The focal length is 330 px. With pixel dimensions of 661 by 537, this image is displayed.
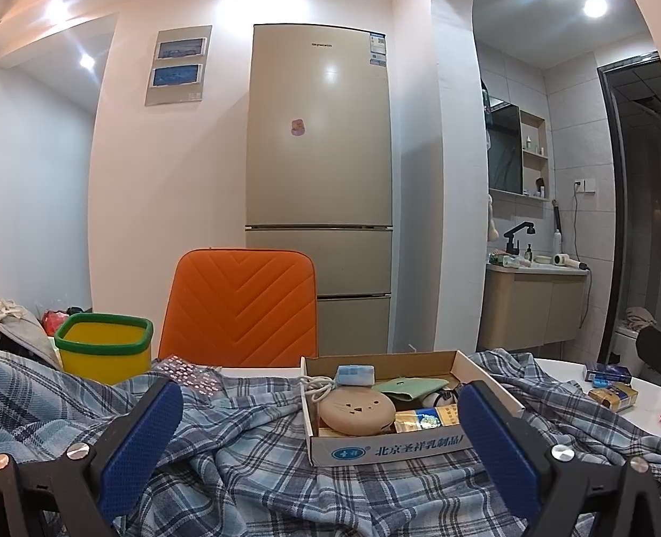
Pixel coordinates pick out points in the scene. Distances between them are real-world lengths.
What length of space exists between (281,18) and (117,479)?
203.0 centimetres

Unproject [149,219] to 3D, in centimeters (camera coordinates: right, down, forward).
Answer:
(-90.5, -25.8, 146.3)

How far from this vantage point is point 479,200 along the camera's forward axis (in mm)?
1301

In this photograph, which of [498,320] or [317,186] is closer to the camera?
[317,186]

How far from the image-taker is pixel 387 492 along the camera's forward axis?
0.772 ft

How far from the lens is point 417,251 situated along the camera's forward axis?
1.53 m

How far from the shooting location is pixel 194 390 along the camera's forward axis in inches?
14.53

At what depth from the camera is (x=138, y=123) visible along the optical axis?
1386 mm

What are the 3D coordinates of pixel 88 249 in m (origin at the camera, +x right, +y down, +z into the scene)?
(-1.288, -0.122, 1.410)

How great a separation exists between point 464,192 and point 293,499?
132.8cm

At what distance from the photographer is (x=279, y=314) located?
687 mm

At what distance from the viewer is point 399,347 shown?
66.70 inches

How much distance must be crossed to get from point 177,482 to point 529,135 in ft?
7.82

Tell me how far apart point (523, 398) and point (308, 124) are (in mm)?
1032

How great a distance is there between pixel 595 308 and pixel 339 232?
1.69 metres

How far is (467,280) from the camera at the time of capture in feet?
4.37

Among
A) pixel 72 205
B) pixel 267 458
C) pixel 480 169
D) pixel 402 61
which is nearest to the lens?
pixel 267 458

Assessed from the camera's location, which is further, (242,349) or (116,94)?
(116,94)

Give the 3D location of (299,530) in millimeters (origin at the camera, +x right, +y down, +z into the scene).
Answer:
(-21, 194, 186)

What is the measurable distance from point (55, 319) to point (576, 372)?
309.8 cm

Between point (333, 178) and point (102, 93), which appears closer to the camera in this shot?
point (333, 178)

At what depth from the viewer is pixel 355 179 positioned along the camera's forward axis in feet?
3.68

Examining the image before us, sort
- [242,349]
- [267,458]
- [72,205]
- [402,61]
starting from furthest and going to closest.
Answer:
[72,205], [402,61], [242,349], [267,458]
